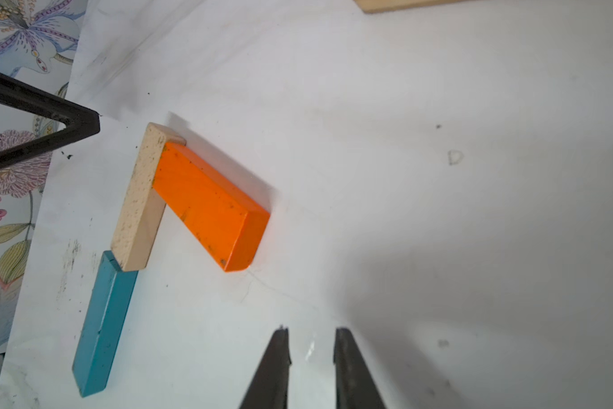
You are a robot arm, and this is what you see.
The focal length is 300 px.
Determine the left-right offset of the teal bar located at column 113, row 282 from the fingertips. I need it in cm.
13 centimetres to the left
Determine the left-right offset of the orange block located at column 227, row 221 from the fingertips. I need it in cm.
4 centimetres to the left
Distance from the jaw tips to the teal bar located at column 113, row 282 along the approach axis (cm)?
8 centimetres
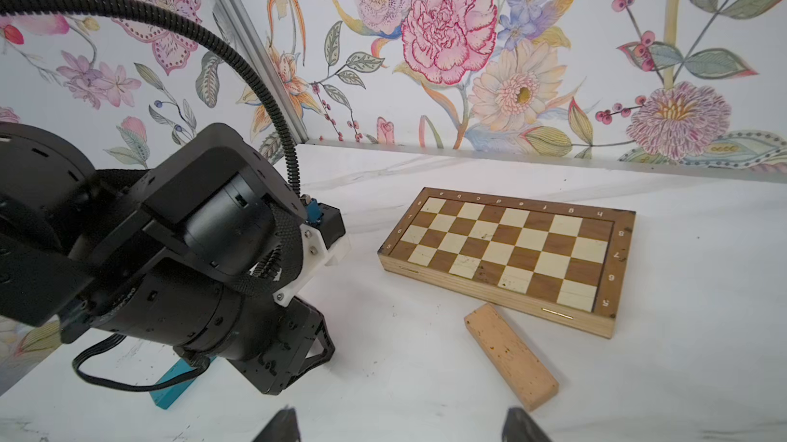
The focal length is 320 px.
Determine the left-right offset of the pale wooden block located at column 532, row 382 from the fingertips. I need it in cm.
10 centimetres to the right
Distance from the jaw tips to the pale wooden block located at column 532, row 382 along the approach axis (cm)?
12 centimetres
